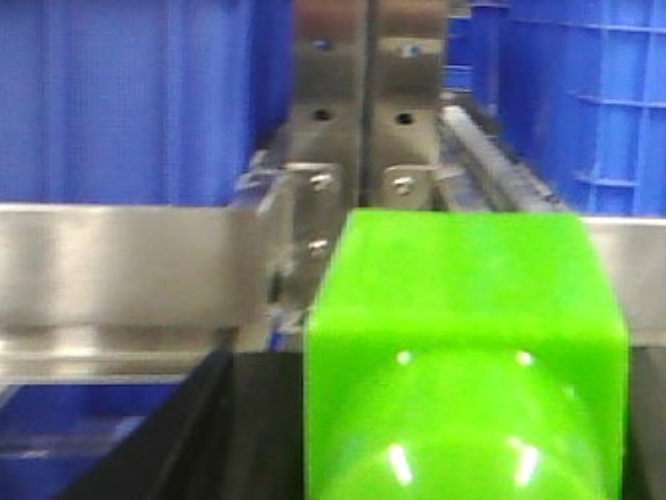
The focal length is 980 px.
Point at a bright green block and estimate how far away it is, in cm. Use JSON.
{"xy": [469, 331], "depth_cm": 8.7}
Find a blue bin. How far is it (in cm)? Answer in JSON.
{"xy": [8, 72], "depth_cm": 56.1}
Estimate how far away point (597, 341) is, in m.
0.09
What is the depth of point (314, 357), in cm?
8.8
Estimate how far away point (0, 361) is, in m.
0.55
